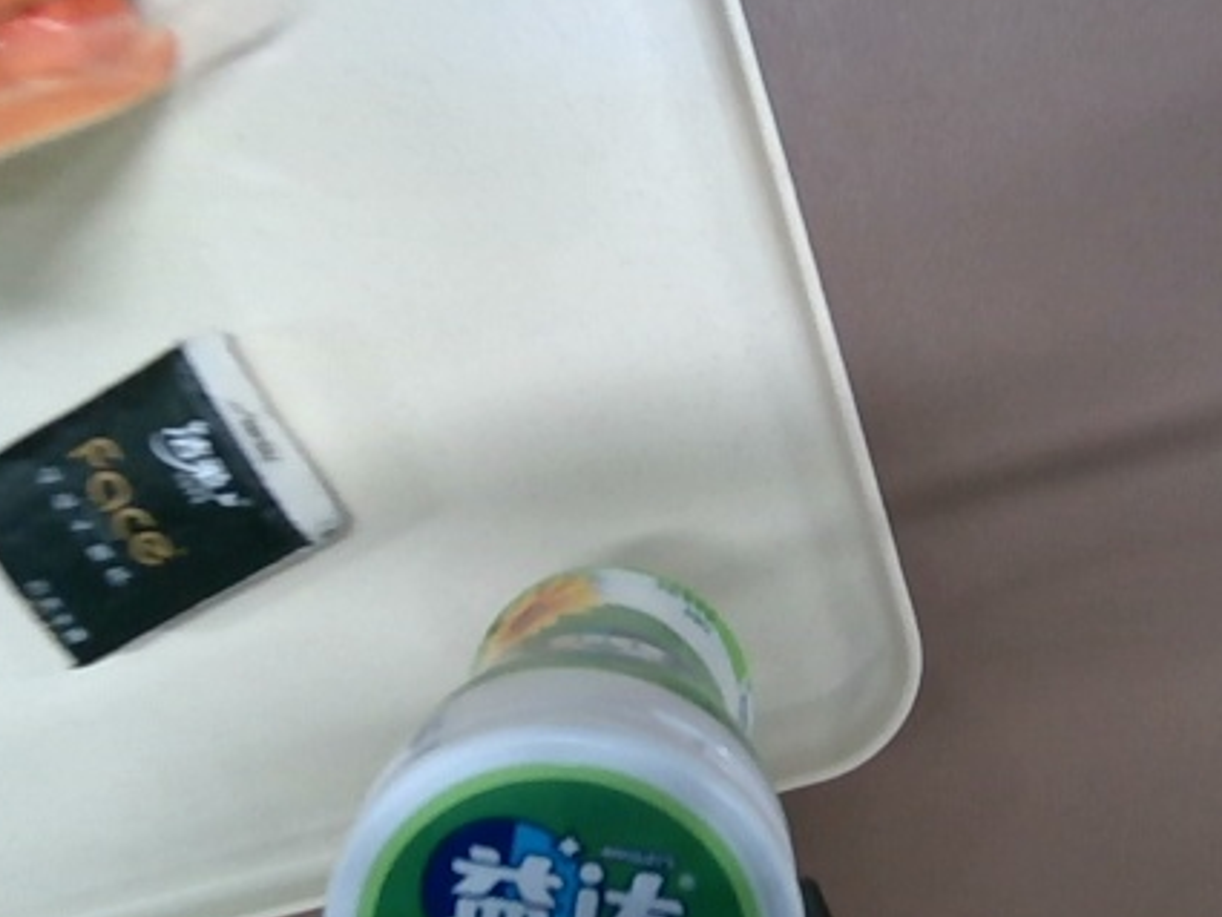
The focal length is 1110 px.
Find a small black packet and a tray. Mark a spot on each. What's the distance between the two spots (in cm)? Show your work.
Small black packet: at (171, 490), depth: about 25.1 cm
Tray: at (484, 217), depth: about 25.6 cm
Offset in the image plane: about 9.5 cm
Depth offset = 25.6 - 25.1 = 0.5 cm
Distance = sqrt(offset in the image plane^2 + depth offset^2) = sqrt(9.5^2 + 0.5^2) = 9.5 cm
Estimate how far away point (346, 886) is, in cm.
12.0
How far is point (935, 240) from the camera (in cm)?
25.4
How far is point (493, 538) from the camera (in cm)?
28.1
